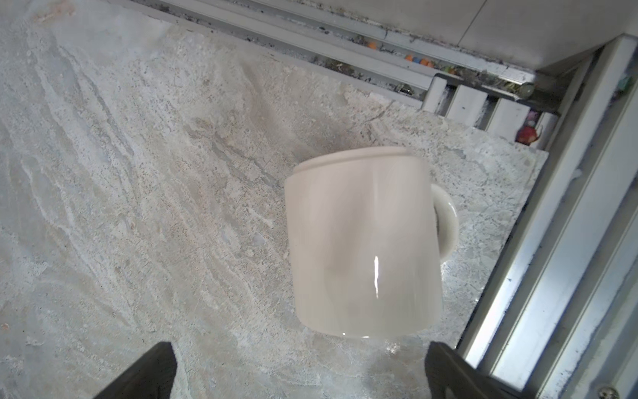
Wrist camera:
distance camera the spot at pixel (412, 286)
[cm] Number only.
Answer: 13.0
distance camera the spot at pixel (559, 165)
[cm] Number only.
Answer: 18.5
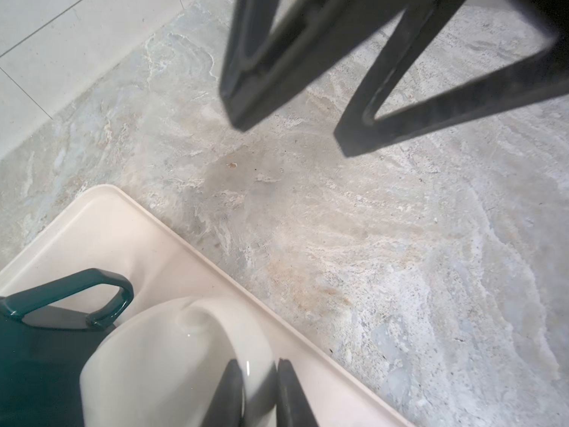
distance camera the spot at pixel (461, 172)
[cm] Number only.
Answer: 23.4
distance camera the spot at pixel (190, 239)
[cm] Number only.
Answer: 22.4
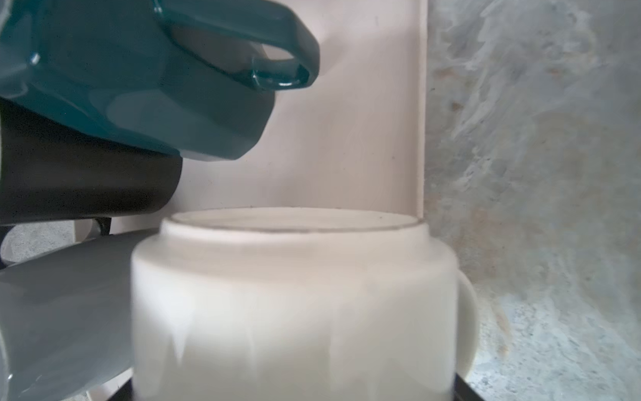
distance camera the spot at pixel (523, 141)
[cm] Number only.
Answer: 14.0
distance camera the spot at pixel (101, 341)
[cm] Number only.
Answer: 11.5
